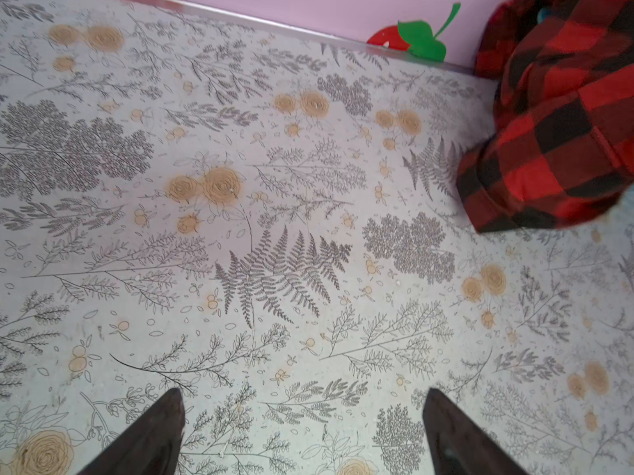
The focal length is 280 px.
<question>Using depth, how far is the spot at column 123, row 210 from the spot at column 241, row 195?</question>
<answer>Straight line: 116 millimeters.</answer>
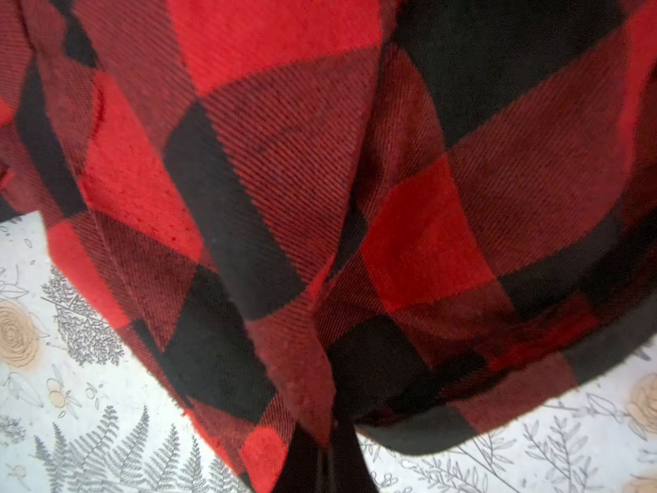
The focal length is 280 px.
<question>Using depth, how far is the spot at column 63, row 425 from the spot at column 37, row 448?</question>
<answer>Straight line: 29 millimeters.</answer>
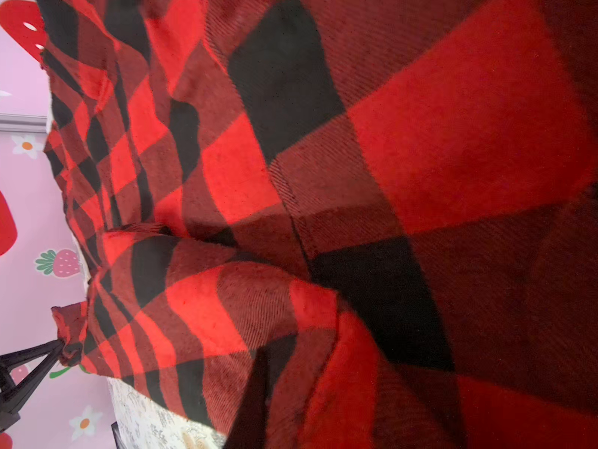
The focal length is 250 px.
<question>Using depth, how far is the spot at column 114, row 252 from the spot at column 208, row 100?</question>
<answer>Straight line: 126 millimeters.</answer>
